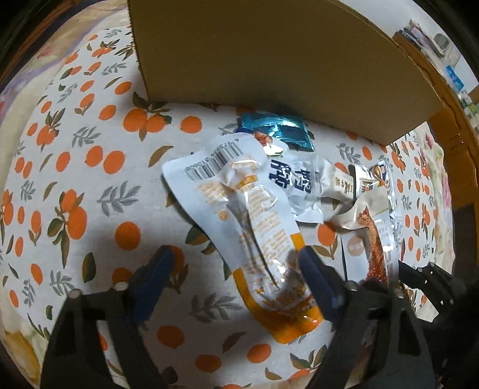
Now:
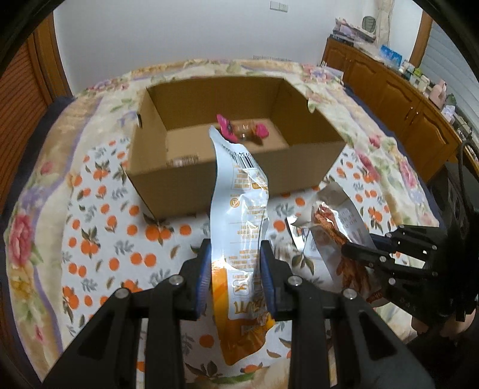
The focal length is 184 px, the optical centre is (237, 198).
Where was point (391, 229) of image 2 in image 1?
[432, 241]
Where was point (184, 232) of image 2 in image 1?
[188, 127]
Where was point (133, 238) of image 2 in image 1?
[104, 124]
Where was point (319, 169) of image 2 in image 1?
[405, 122]
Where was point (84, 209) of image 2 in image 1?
[63, 88]
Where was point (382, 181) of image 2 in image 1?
[432, 183]
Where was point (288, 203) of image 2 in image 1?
[354, 148]
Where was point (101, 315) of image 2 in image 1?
on the gripper
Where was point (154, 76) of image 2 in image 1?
out of view
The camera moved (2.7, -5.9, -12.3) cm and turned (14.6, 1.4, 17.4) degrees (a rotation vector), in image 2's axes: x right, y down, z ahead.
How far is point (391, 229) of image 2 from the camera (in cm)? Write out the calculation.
Same point in image 1: (432, 241)
Lens distortion: too large to triangulate
Depth by eye: about 30.7 cm
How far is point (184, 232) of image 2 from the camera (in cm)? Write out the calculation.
Same point in image 1: (188, 127)
Lens distortion: too large to triangulate
Depth by eye: about 27.7 cm
